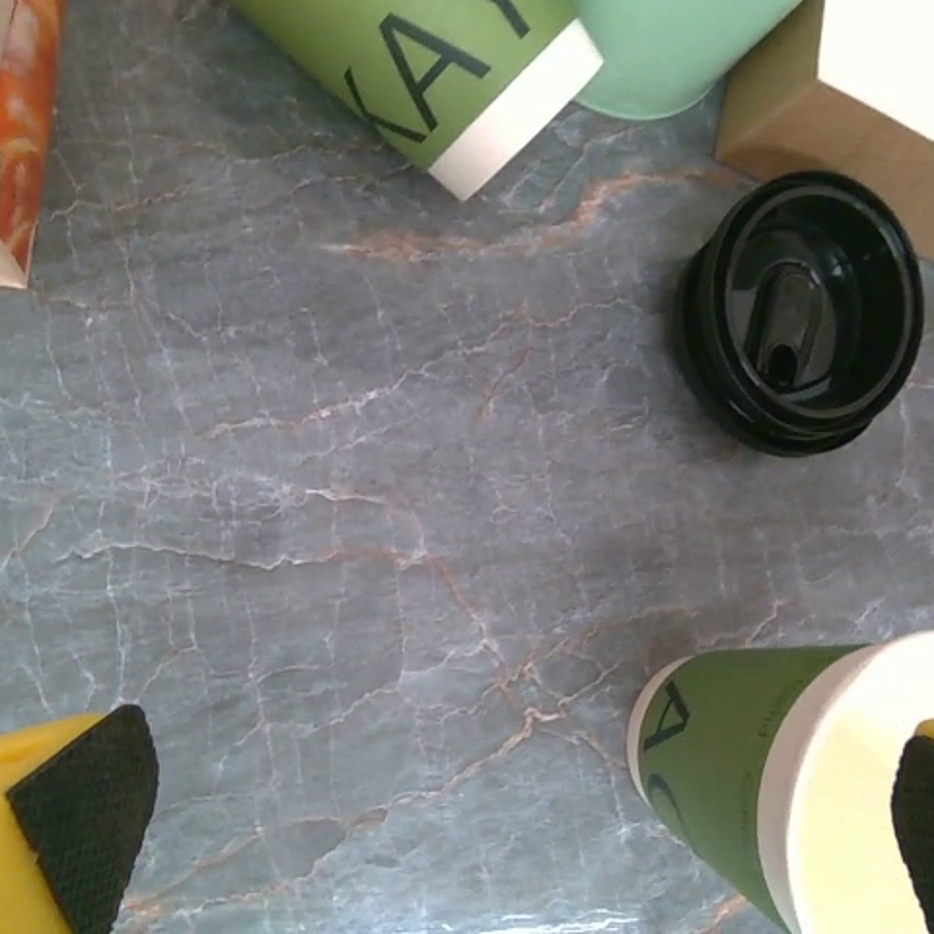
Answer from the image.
Prompt: As pictured, is the brown box near <796, 117> to the right or the left of the gripper fingers?
Options: right | left
Response: right

Prompt: With fingertips that can travel 20 centimetres in a straight line, would the gripper fail to reach the pale green cup near <666, 49>?
Options: Yes | No
Response: Yes

